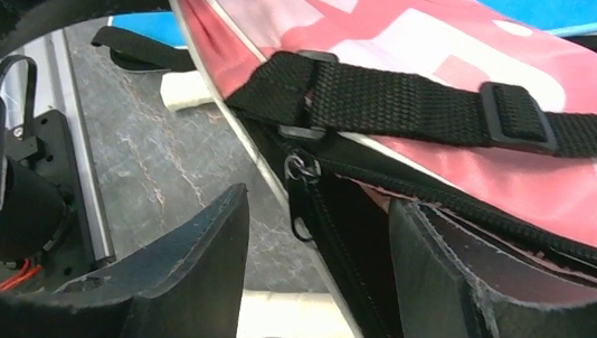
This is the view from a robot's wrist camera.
How far is the surface at (153, 298) from where the picture was taken? [centimeters]
6.8 centimetres
Which has more distance from the camera: the surface at (117, 158) or the surface at (324, 103)?
the surface at (117, 158)
Where along the depth axis is the surface at (505, 196), counting from the camera? [centimeters]
13.8 centimetres
Is the surface at (474, 29) farther from the camera than the surface at (547, 115)? (Y/N)
Y
What depth would a depth sensor at the camera report for the surface at (211, 268)? [centimeters]
9.8 centimetres
